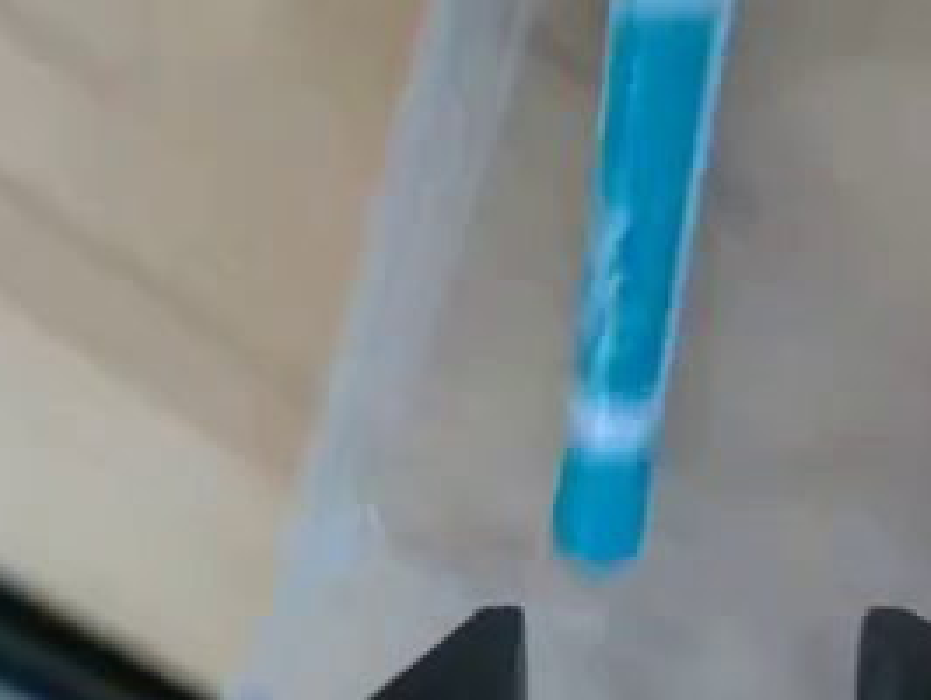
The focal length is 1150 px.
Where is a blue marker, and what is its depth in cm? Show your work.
Pixel: (638, 218)
Endpoints: (592, 204), (697, 215)
Size in pixels = √((697 - 592)² + (215 - 204)²) = 106 px
True size ≈ 1.7 cm
Distance from the camera = focal length × true size / size in pixels = 1150 × 1.7 / 106 = 18.4 cm
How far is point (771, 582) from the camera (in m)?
0.242
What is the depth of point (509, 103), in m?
0.188
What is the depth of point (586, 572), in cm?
24.4
